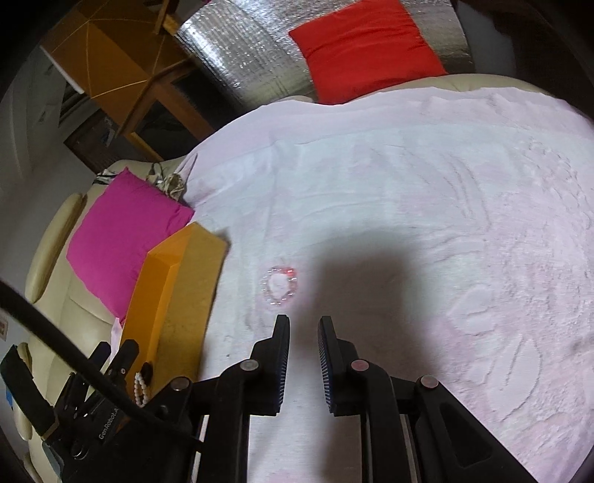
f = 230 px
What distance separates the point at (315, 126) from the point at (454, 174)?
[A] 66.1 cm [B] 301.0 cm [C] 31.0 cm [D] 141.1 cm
C
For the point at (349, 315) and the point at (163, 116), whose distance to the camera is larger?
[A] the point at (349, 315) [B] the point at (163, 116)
B
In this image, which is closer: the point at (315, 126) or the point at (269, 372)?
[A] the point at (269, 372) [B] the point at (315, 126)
A
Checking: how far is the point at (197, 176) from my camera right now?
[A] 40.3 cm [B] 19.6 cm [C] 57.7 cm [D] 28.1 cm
C
